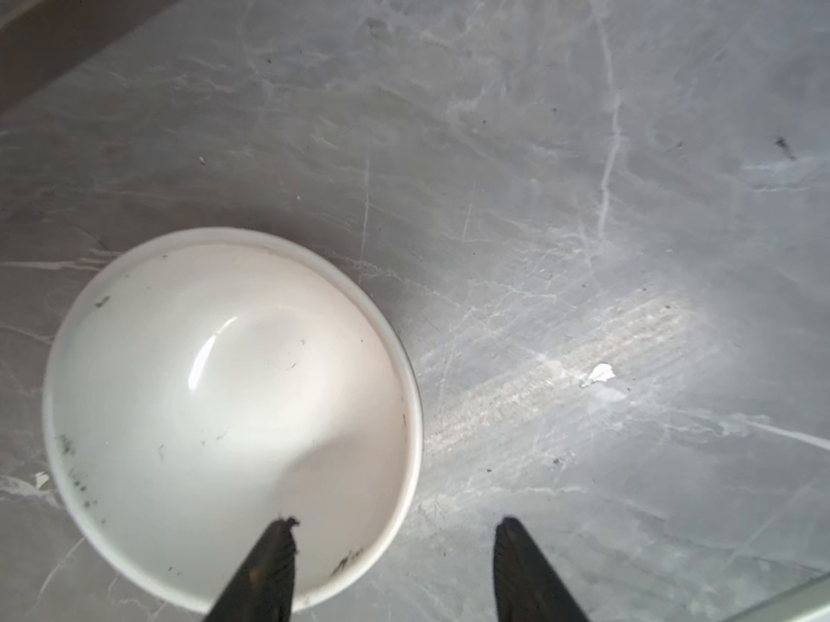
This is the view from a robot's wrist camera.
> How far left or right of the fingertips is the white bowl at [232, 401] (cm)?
7.1 centimeters left.
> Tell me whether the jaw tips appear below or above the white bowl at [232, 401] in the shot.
Below.
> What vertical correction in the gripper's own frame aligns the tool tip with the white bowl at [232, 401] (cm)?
4.7 centimeters down.
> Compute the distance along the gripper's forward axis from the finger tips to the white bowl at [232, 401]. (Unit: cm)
9.5 centimeters.
